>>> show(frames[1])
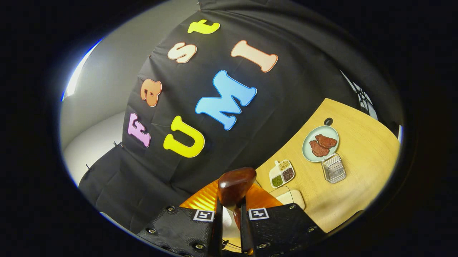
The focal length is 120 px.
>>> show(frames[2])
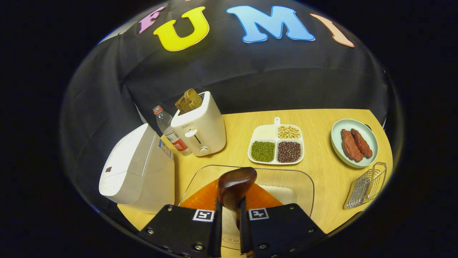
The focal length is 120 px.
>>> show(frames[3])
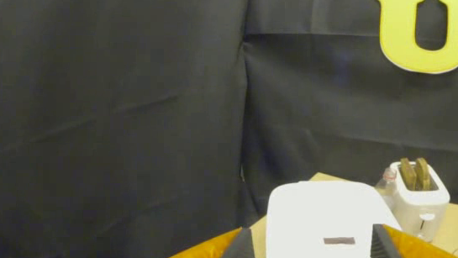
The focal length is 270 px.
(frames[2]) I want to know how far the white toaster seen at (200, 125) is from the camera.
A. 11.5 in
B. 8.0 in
A. 11.5 in

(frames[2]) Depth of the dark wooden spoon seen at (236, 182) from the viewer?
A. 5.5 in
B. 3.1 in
B. 3.1 in

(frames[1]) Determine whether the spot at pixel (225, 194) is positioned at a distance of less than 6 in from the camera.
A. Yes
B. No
A. Yes

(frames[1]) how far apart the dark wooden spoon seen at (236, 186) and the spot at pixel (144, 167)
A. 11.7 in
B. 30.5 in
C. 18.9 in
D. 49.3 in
D. 49.3 in

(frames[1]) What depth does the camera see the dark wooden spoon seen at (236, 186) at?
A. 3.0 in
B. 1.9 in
A. 3.0 in

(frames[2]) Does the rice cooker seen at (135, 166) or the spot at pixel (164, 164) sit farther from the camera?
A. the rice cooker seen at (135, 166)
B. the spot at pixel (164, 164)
B. the spot at pixel (164, 164)

